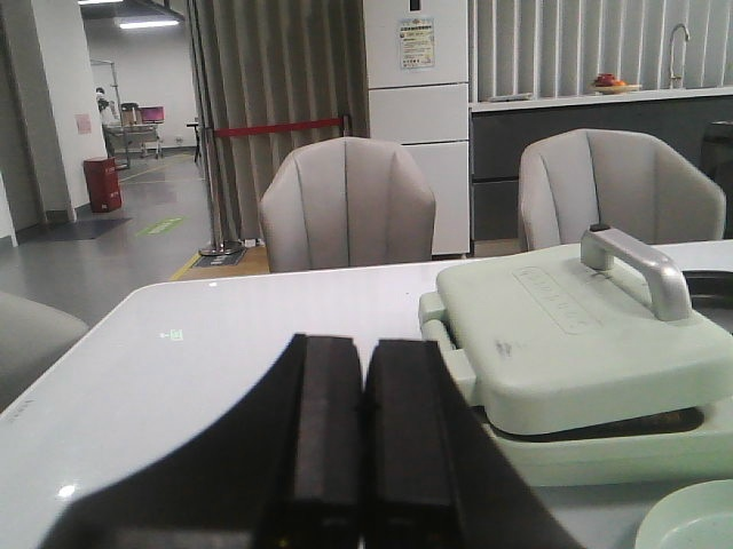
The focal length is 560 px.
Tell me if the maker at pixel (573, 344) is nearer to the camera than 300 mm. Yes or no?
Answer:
No
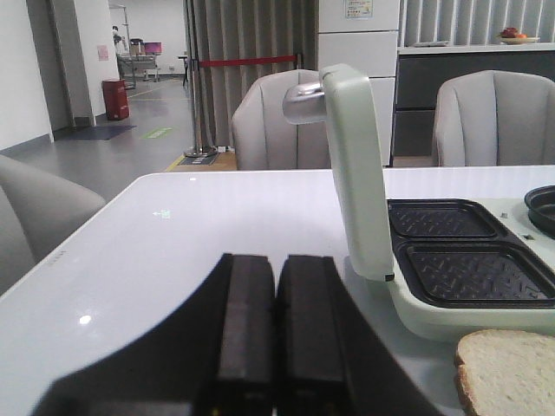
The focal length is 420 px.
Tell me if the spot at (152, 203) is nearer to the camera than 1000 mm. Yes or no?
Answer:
Yes
